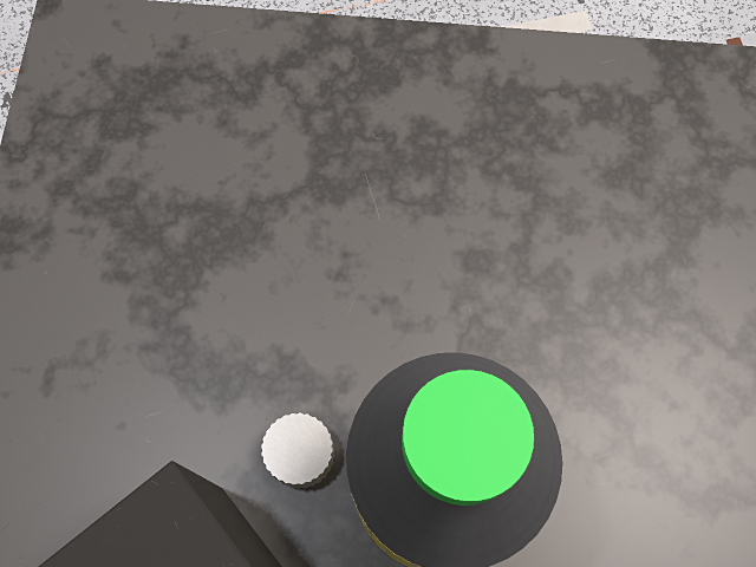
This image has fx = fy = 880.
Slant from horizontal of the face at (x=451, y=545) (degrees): 59
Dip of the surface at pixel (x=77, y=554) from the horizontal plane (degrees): 0
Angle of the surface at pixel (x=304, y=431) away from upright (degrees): 90
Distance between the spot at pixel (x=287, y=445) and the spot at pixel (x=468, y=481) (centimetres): 13.7
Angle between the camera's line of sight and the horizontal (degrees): 72
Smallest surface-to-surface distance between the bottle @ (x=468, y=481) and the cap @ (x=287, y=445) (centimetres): 1.0
